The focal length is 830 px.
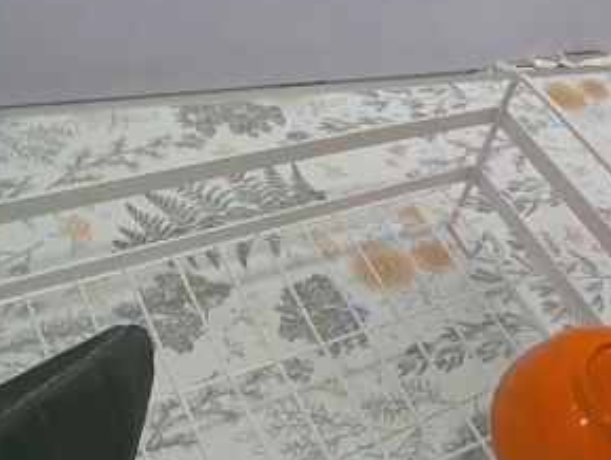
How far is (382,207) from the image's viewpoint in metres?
0.589

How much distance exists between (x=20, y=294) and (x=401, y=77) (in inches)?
15.42

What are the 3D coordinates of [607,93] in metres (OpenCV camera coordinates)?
(0.279, -0.126, 0.740)

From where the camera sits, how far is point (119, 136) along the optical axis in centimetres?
59.3

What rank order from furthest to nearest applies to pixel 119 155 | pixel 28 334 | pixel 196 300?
pixel 119 155
pixel 196 300
pixel 28 334

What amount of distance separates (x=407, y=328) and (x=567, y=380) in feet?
0.475

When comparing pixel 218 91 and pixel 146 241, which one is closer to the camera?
pixel 146 241

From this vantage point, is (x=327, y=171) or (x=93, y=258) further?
(x=327, y=171)

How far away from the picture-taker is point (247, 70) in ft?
2.207

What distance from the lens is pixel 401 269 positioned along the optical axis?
0.550 m

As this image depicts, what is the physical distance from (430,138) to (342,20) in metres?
0.119

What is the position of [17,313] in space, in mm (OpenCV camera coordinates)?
(-160, 47, 481)

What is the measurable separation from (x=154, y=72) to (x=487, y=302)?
0.305 meters

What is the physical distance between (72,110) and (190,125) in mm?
82

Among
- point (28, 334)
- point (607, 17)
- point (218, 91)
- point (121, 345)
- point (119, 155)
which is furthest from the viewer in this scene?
point (607, 17)

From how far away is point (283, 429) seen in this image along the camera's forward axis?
17.89 inches

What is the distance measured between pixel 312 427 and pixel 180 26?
320 millimetres

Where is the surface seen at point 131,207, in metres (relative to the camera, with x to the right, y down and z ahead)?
(-0.111, -0.014, 0.550)

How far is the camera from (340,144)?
474 millimetres

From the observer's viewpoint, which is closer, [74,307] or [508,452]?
[508,452]

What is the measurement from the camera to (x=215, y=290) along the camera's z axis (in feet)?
1.687

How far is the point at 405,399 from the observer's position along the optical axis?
47.9cm

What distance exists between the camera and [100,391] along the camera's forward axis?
0.130 m
